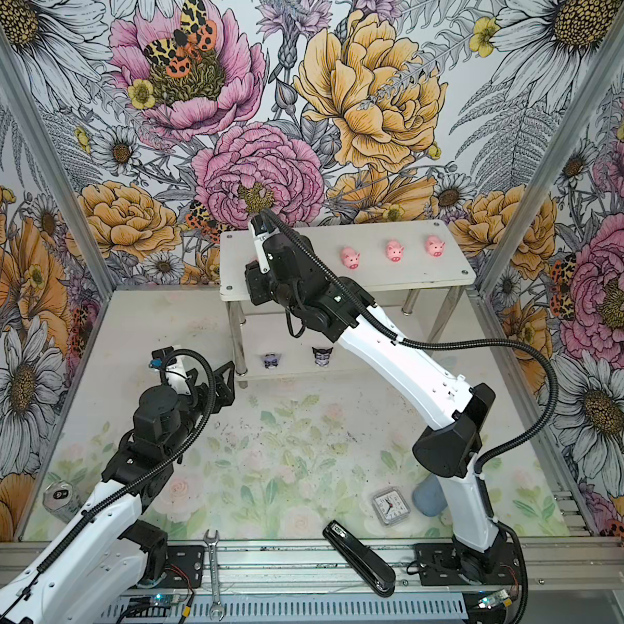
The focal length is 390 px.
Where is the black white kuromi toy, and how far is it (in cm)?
(321, 357), 93.8 cm
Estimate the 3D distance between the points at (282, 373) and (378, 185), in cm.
53.7
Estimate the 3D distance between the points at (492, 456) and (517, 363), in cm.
69.8
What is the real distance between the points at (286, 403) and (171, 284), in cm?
55.9
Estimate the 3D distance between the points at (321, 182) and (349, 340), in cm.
60.4
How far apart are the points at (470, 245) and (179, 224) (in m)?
0.843
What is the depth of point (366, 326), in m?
0.527
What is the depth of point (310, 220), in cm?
108.8
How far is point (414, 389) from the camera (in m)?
0.519
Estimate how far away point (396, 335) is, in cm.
53.0
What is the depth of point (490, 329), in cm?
116.5
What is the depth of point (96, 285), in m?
1.196
